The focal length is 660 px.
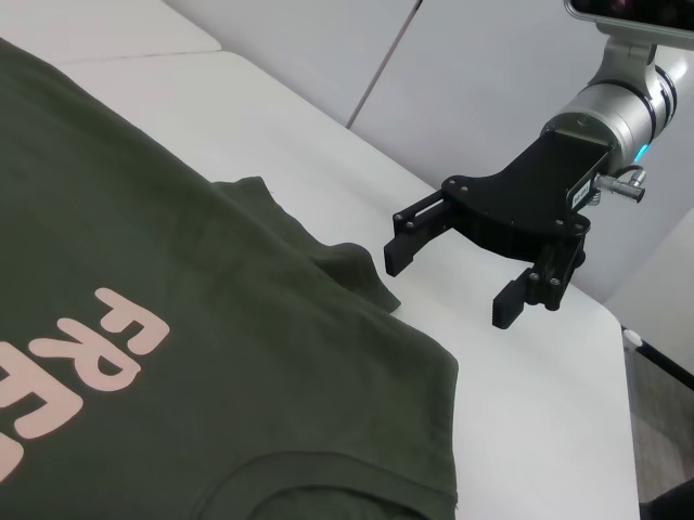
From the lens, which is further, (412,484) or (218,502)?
(412,484)

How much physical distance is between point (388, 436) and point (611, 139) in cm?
24.2

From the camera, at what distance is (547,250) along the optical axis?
363mm

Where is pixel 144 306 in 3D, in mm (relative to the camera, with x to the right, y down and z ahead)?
(-111, 24, 379)

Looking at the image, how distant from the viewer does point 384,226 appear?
2.121ft

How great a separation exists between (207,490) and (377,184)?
476 millimetres

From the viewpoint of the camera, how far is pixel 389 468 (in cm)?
37.1

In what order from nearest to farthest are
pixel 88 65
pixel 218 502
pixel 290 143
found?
1. pixel 218 502
2. pixel 88 65
3. pixel 290 143

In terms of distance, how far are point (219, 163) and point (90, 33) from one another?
20.8 centimetres

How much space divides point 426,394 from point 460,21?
47.6 cm

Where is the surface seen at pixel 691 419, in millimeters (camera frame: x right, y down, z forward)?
(1025, 454, 1947)

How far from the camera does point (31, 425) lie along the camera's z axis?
0.943 feet

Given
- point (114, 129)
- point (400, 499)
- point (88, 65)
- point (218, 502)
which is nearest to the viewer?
point (218, 502)

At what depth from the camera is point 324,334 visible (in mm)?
433

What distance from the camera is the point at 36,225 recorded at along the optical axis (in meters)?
0.386

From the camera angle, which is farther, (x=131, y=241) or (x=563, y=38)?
(x=563, y=38)

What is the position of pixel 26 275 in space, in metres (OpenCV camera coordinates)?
(-0.166, 0.006, 0.353)

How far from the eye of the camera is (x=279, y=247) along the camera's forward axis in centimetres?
46.7

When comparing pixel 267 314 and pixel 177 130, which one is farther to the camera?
pixel 177 130

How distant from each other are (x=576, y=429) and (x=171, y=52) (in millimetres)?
551

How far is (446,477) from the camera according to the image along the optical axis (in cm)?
38.8

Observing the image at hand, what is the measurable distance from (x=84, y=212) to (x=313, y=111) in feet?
1.460

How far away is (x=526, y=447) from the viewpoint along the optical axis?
467 mm
